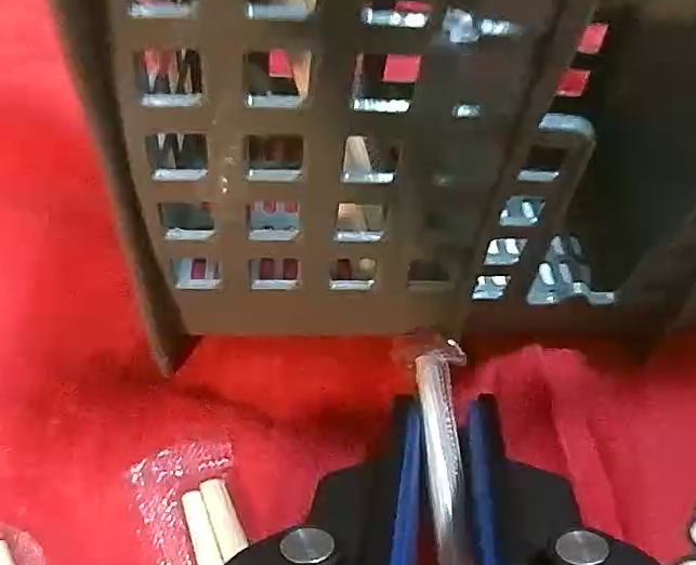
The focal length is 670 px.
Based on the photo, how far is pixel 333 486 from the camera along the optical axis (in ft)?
0.319

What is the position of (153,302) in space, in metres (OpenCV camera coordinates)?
(-0.035, 0.004, 0.117)

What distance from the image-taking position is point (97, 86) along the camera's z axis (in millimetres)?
79

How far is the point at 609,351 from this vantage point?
0.453 ft

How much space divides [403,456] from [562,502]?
26 mm

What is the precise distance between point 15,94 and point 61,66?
0.017m

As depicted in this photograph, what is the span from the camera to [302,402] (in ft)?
0.425

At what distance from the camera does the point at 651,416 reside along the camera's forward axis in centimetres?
12.9

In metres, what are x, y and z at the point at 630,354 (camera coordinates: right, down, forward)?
(0.062, 0.016, 0.138)

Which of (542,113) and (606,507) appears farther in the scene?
(606,507)

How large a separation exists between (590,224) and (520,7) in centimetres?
7.9

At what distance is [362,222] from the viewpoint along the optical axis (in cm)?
11.1

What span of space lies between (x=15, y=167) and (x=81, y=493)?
86mm

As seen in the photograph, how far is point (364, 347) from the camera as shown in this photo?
138 millimetres

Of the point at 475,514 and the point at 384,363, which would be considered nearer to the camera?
the point at 475,514

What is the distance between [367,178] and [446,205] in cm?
1.4

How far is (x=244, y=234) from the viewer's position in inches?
4.25

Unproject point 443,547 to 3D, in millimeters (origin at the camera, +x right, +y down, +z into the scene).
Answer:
(15, 44, 105)

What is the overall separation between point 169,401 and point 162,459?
0.040 feet

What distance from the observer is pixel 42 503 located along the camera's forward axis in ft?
0.367

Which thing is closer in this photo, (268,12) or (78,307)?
(268,12)
